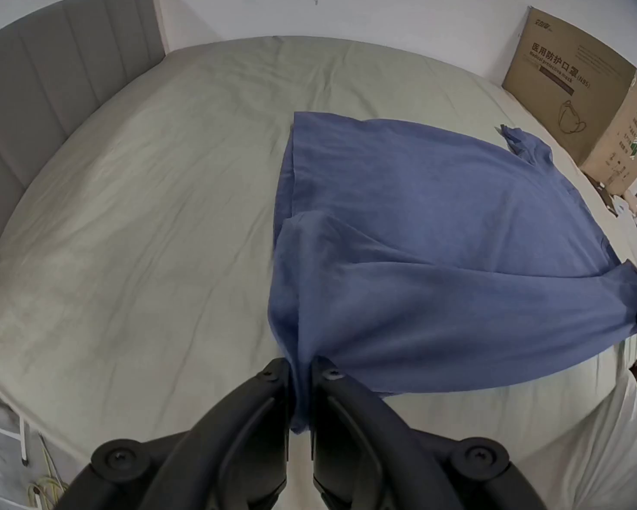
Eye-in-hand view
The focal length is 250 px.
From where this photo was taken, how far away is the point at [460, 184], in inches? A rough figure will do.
Roughly 11in from the viewpoint.

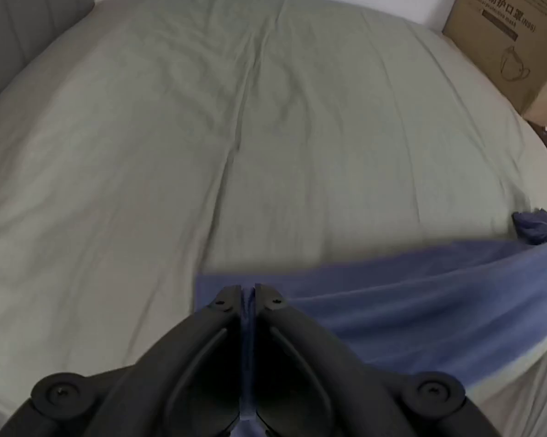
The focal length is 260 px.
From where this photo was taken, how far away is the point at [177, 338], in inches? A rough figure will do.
Roughly 3in from the viewpoint.

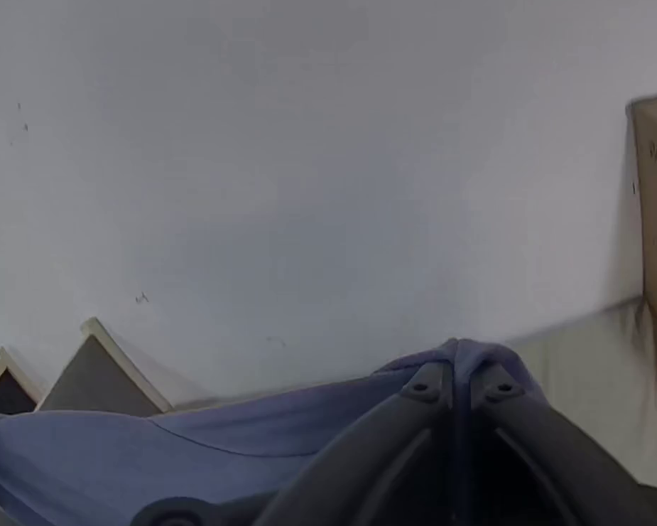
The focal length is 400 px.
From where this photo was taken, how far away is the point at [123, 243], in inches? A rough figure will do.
Roughly 38in from the viewpoint.

